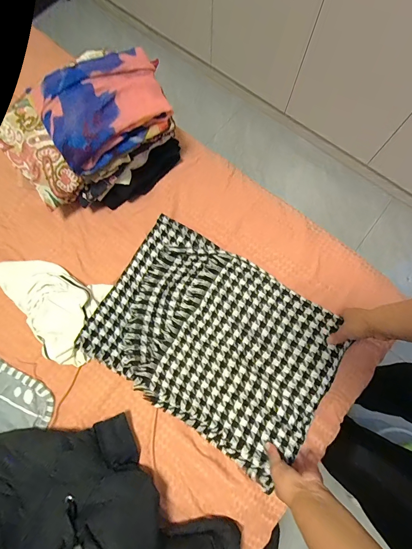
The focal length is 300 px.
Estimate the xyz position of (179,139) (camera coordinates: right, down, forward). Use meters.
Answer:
(-0.069, -0.350, 0.778)

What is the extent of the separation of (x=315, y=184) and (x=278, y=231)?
2.832 feet

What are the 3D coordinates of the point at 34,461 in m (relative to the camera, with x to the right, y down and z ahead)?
(-0.296, 0.325, 0.520)

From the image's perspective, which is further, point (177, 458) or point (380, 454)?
point (177, 458)

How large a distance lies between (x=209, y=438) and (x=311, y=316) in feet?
1.038

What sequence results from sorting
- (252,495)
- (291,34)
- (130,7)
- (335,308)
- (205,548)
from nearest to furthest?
(205,548)
(252,495)
(335,308)
(291,34)
(130,7)

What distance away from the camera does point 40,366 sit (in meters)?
0.628

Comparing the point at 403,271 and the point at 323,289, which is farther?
the point at 403,271

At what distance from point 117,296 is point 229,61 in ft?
4.238

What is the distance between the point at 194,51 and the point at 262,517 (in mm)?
1809

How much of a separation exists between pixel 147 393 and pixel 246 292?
0.291 metres

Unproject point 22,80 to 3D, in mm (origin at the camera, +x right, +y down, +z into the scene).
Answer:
(-527, -556, 860)

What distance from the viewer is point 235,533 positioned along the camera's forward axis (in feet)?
1.783

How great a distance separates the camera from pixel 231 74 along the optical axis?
143.5cm

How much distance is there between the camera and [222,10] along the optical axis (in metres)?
1.170

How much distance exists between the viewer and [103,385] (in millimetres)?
618

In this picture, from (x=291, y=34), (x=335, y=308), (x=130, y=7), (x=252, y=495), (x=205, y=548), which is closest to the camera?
(x=205, y=548)

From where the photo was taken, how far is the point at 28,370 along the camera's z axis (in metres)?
0.626

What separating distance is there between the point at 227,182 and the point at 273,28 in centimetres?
77.4

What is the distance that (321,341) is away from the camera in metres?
0.602

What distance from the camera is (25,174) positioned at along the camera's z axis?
65.6 cm

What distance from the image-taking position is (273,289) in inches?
25.40

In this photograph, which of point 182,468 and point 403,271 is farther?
point 403,271
